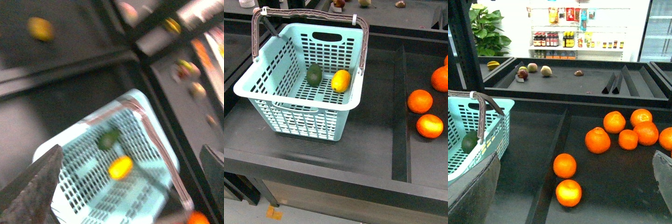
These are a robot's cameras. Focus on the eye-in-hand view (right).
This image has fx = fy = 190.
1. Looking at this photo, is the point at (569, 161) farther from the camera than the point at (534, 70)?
No
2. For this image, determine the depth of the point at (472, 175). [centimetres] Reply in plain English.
The depth is 7.8 centimeters.
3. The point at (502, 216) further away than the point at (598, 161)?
No
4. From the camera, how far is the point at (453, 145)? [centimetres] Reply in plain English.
Its depth is about 73.8 centimeters.
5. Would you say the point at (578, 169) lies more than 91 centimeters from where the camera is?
No
